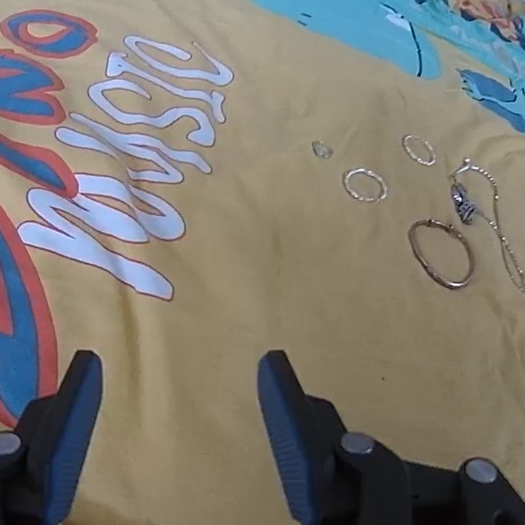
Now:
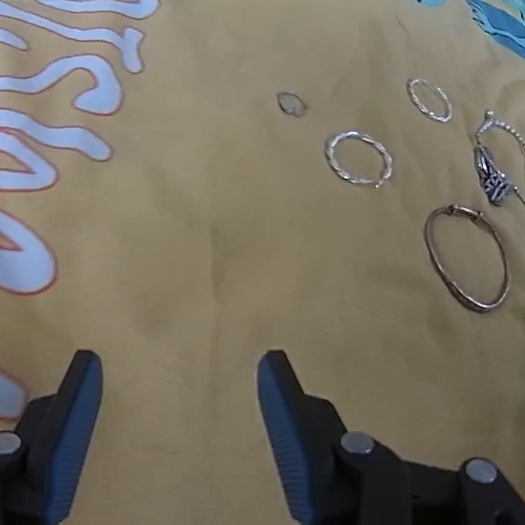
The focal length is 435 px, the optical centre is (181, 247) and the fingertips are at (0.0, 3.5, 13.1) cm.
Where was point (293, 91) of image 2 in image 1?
[322, 141]
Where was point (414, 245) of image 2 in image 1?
[401, 242]
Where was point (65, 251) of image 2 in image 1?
[190, 219]
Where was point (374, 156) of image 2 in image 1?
[375, 185]
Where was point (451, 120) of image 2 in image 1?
[434, 164]
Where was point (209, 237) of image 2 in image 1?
[271, 224]
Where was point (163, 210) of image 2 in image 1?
[244, 204]
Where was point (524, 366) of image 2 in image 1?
[487, 329]
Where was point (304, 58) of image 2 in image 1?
[329, 118]
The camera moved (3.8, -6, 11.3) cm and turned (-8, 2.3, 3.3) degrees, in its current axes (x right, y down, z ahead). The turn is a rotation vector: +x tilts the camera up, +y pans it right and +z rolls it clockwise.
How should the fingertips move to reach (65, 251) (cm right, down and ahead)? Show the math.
Match in image 1: (190, 219)
Lens distortion: small
With the camera's turn undone = (190, 219) rotated by (8, -2.3, -3.3) degrees = (169, 157)
Parallax in x = 169 - 65 = 104 px
Pixels from centre = 169 - 181 = -12 px
Depth = (focal length * move right - pixels from centre * move ahead) / parallax = (435 * 3.8 - (-12) * 11.3) / 104 = (1653 - (-135.6)) / 104 = 1788.6 / 104 = 17.2 cm
Right of the camera = (x - centre x) * depth / focal length = (65 - 181) * 17.2 / 435 = -4.6 cm
Down from the camera = (y - centre y) * depth / focal length = (251 - 247) * 17.2 / 435 = 0.2 cm
Offset = (right, down, depth) - fingertips = (-4.6, 0.2, 17.2) - (0.0, 3.5, 13.1) = (-4.6, -3.3, 4.1) cm
Between the fingers? no
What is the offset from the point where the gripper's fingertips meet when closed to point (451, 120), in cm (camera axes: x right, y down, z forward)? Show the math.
Match in image 1: (434, 164)
Lens distortion: significant, but it mostly cancels in the depth
With the camera's turn undone = (434, 164) rotated by (8, -2.3, -3.3) degrees = (414, 87)
Parallax in x = 414 - 451 = -37 px
Pixels from centre = 414 - 181 = 233 px
Depth = (focal length * move right - pixels from centre * move ahead) / parallax = (435 * 3.8 - 233 * 11.3) / (-37) = (1653 - 2632.9) / (-37) = -979.9 / (-37) = 26.5 cm
Right of the camera: about 19.8 cm
Down from the camera: about -9.3 cm
Offset = (right, down, depth) - fingertips = (19.8, -9.3, 26.5) - (0.0, 3.5, 13.1) = (19.8, -12.8, 13.4) cm
Between the fingers? no
